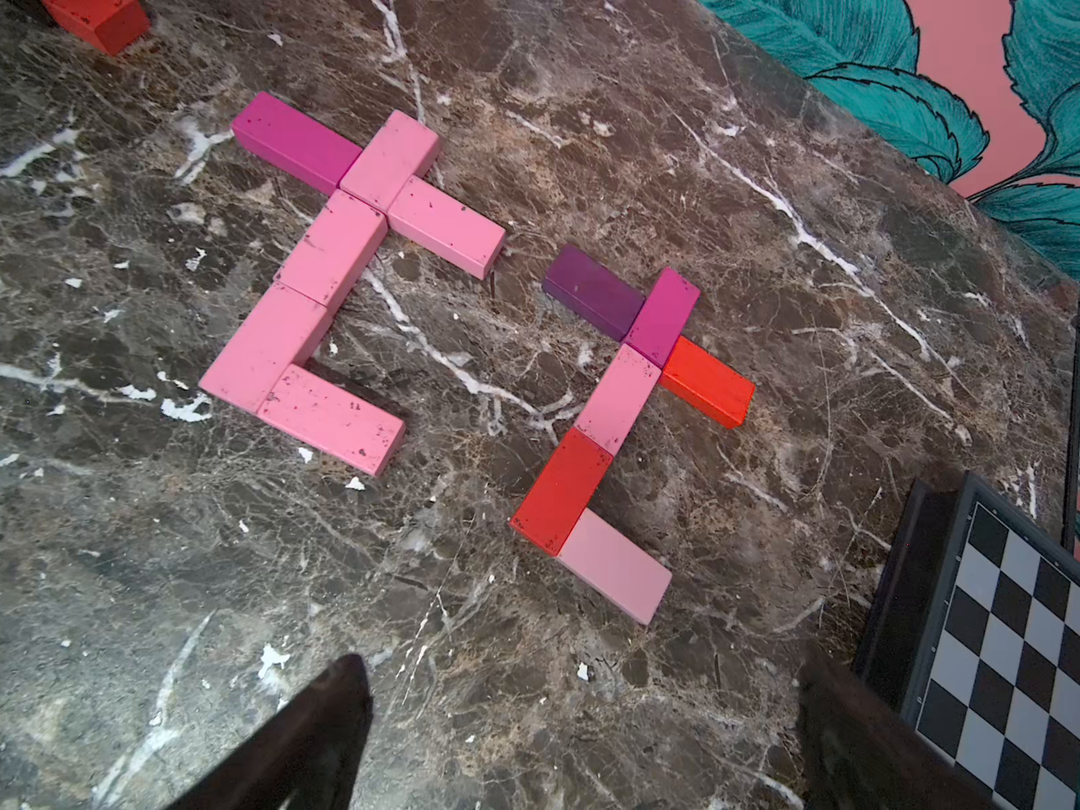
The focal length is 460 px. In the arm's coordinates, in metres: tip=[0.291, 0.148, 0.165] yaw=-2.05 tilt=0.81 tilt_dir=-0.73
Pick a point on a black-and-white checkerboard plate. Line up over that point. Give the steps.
Black-and-white checkerboard plate: at (1012, 667)
Going straight down, the gripper lands at: (507, 614)
Offset right in the image ≈ 0.299 m
Offset up in the image ≈ -0.029 m
Image right, in the arm's axes = (cos(yaw), sin(yaw)) = (cos(-2.05), sin(-2.05)) = (-0.461, -0.887)
Image up, in the arm's axes = (-sin(yaw), cos(yaw)) = (0.887, -0.461)
Move = offset right * image right + offset up * image up = 0.299 * (-0.461, -0.887) + (-0.029) * (0.887, -0.461) = (-0.164, -0.252) m
Target = tip + move = (0.291, 0.148) + (-0.164, -0.252) = (0.127, -0.104) m
Distance to move = sqrt((-0.164)^2 + (-0.252)^2) = 0.301 m
Lined up already (within 0.02 m)? 0.301 >= 0.02, so no
